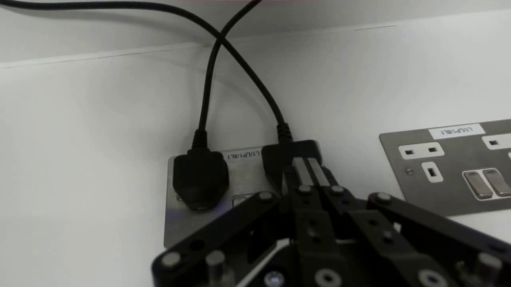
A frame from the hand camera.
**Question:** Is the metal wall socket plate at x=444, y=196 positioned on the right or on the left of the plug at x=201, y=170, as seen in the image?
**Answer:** right

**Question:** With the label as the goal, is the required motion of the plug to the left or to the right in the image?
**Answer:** right

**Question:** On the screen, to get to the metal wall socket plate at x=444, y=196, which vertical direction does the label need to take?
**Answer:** down

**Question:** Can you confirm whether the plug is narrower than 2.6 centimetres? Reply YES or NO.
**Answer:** NO

